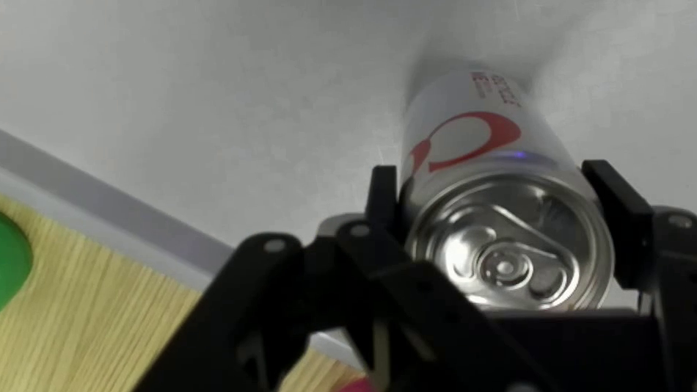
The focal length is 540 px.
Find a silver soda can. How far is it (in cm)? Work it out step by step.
Pixel: (502, 215)
Edges: (403, 190), (591, 190)
Size in pixels = 591 - 403 = 188 px
Physical size ≈ 4.9 cm
Depth = focal length · physical size / size in pixels = 540 · 4.9 / 188 = 14.1 cm
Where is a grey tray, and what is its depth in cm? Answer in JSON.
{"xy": [189, 28], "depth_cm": 23.2}
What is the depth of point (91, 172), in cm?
25.5
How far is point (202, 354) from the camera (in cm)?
8.5
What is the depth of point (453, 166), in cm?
14.1
